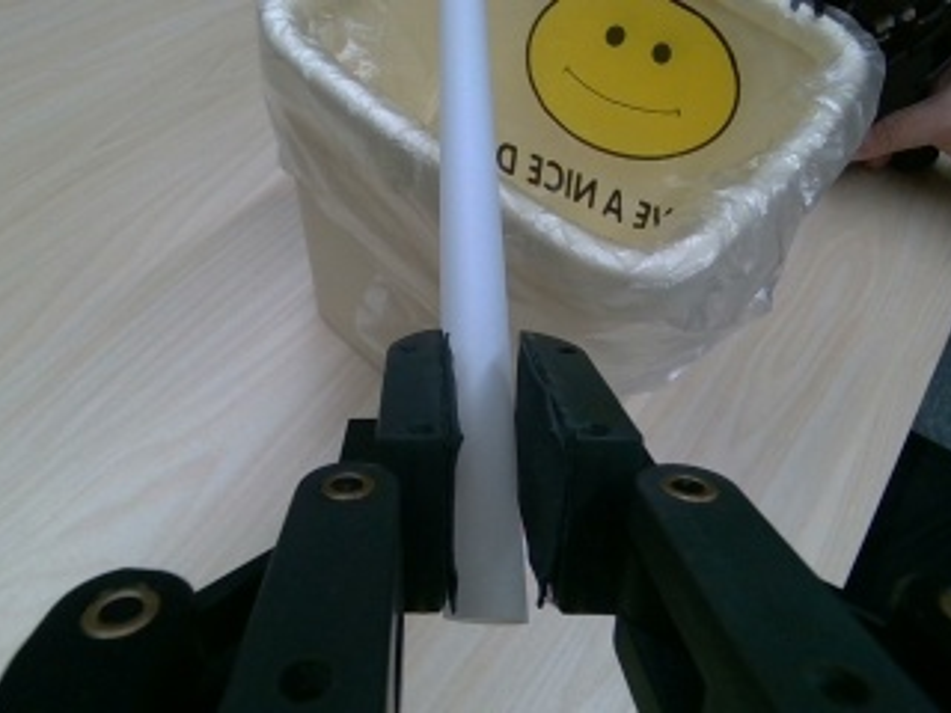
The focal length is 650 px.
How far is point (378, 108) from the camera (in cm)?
17.6
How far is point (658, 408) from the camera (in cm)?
30.5
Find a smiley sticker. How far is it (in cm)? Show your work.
Position in the image: (631, 57)
Edge pixels: (530, 80), (738, 80)
Size in pixels = 738 - 530 = 208 px
Real size ~ 8.6 cm
Depth = focal length * real size / size in pixels = 650 * 8.6 / 208 = 26.9 cm
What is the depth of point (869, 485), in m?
0.292
